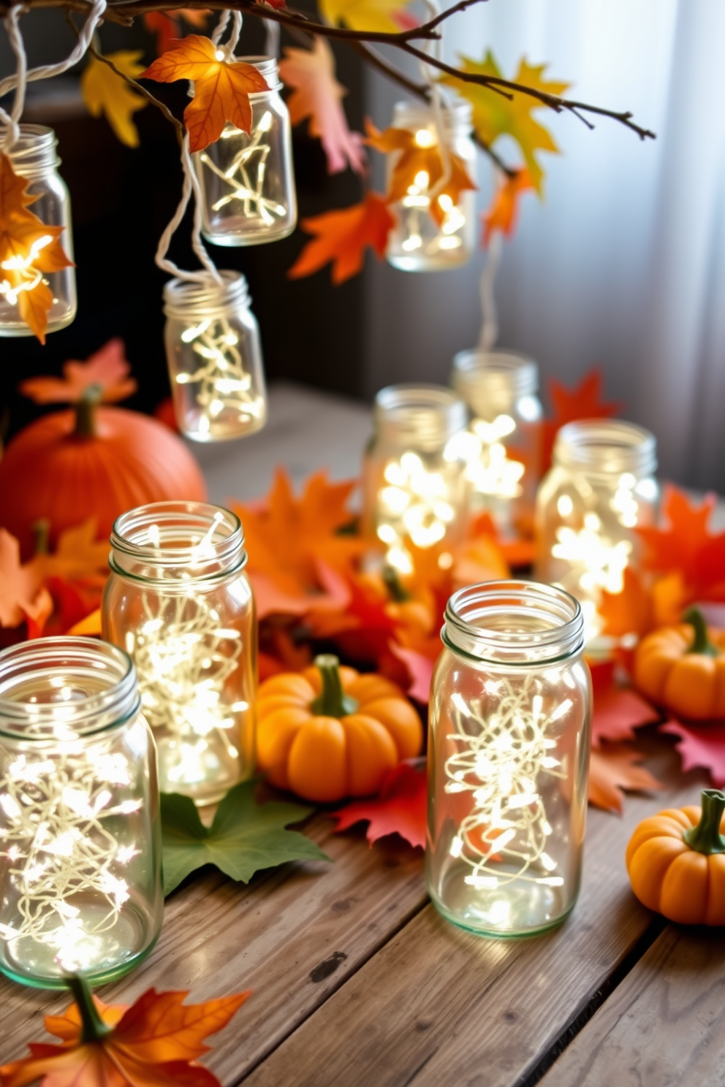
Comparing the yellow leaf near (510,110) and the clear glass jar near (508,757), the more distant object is the yellow leaf.
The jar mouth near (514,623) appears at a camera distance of 94cm.
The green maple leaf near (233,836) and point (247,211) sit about 32cm from each other.
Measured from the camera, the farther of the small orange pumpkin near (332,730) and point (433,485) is point (433,485).
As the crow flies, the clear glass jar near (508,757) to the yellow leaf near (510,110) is 38cm.
